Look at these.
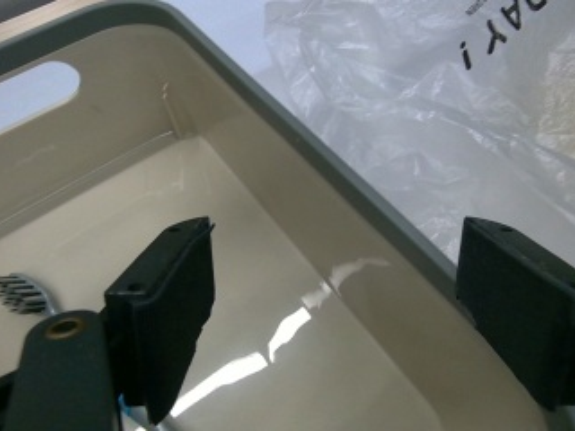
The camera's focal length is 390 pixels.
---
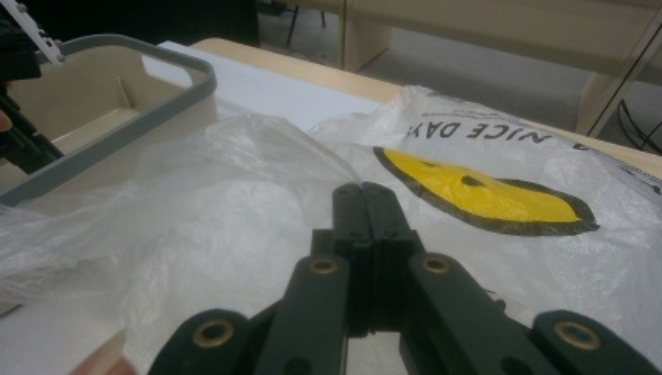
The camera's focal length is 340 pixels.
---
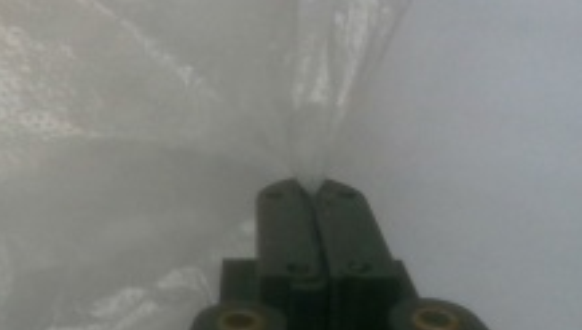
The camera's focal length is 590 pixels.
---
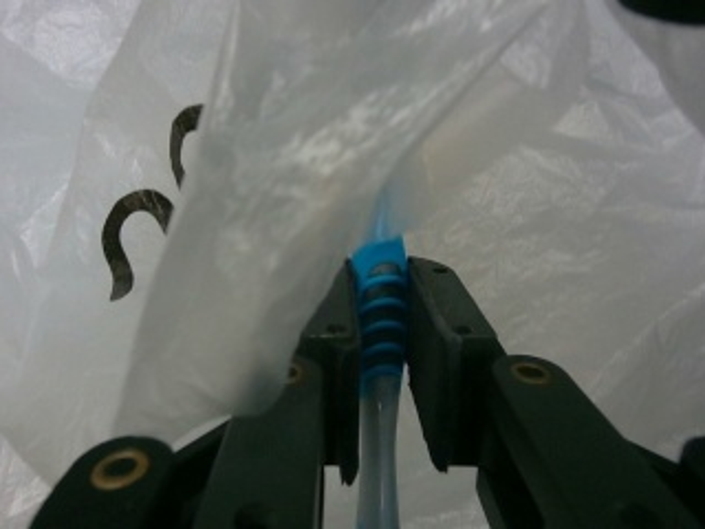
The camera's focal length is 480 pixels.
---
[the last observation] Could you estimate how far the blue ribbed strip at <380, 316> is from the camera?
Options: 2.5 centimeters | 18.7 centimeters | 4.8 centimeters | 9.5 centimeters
9.5 centimeters
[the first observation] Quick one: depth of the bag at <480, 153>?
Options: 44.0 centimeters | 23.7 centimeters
23.7 centimeters
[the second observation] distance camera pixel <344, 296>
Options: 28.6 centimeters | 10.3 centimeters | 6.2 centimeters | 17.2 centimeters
6.2 centimeters
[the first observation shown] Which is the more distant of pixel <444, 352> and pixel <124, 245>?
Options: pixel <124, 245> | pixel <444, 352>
pixel <124, 245>
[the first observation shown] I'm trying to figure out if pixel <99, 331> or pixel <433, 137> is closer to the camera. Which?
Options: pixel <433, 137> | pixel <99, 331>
pixel <99, 331>
